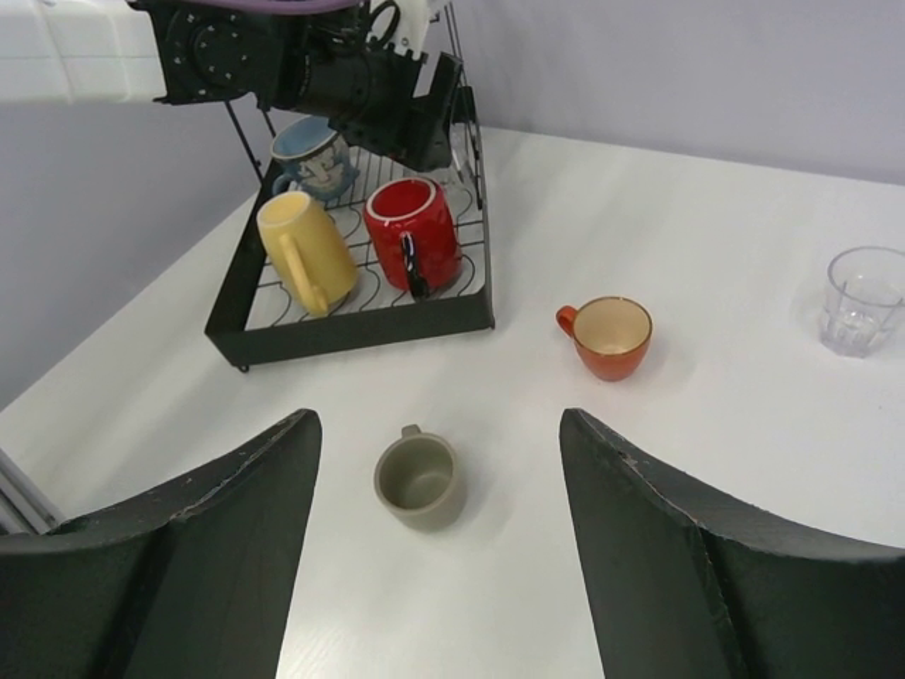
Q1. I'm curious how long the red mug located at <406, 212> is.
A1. 11.4 centimeters

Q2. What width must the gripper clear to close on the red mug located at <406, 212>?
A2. 8.0 centimeters

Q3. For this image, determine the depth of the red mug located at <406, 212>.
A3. 53.4 centimeters

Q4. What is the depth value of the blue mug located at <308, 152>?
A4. 65.2 centimeters

